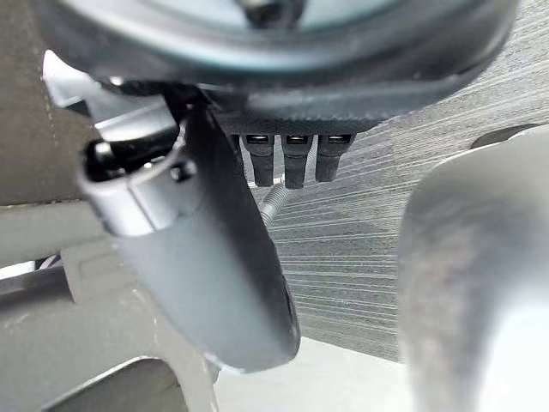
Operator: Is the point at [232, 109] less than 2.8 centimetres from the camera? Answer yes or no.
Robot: No
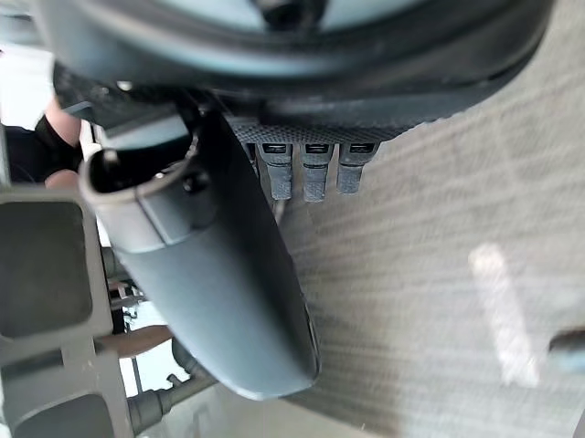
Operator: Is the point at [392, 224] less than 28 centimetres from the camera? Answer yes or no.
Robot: No
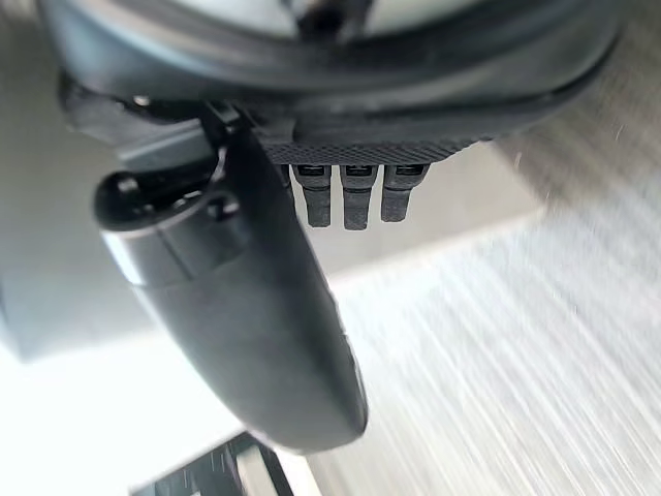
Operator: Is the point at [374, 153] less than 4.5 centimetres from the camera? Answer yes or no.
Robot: No
